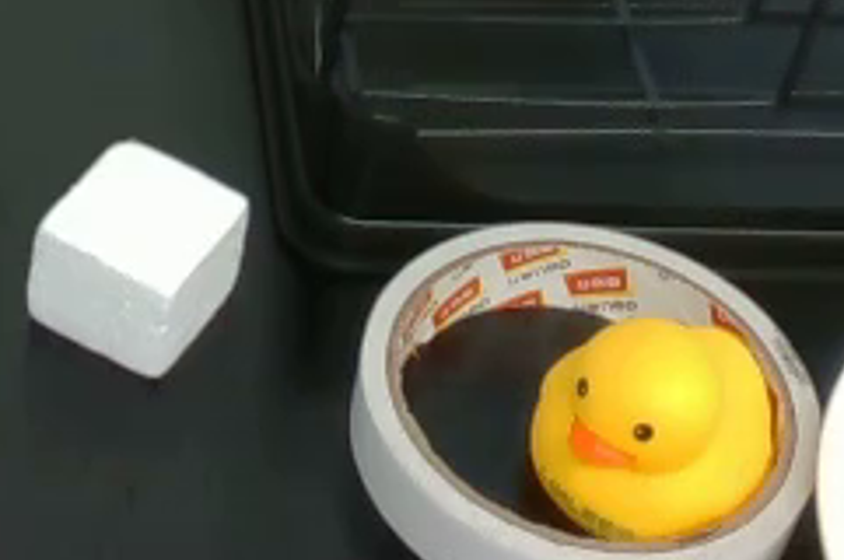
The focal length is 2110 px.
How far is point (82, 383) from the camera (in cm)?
45.3
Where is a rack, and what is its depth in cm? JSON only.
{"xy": [495, 29], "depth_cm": 54.6}
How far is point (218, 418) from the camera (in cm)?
45.0
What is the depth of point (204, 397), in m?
0.453
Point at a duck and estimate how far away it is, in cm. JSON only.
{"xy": [653, 418], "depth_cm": 41.8}
